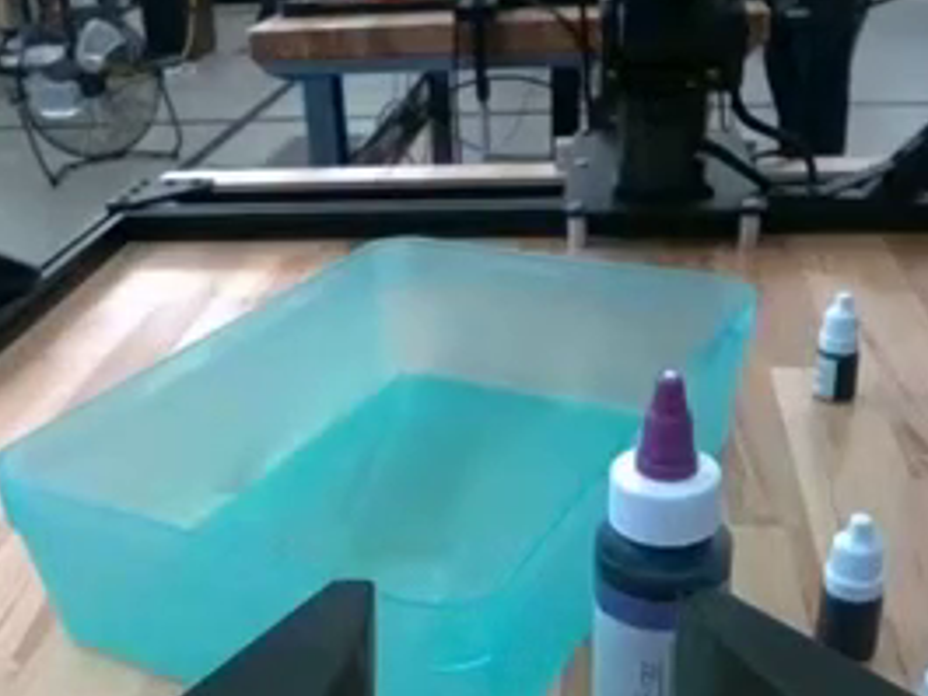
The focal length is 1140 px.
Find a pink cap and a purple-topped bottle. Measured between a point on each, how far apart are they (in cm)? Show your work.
Pink cap: at (670, 442), depth ≈ 26.8 cm
Purple-topped bottle: at (663, 540), depth ≈ 26.7 cm
Offset across the image ≈ 2.3 cm
Depth offset = 26.8 - 26.7 = 0.1 cm
Total distance = √(offset across the image² + depth offset²) = √(2.3² + 0.1²) = 2.3 cm
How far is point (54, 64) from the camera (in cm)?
492.9
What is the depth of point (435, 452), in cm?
49.7
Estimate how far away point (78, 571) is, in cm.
36.8
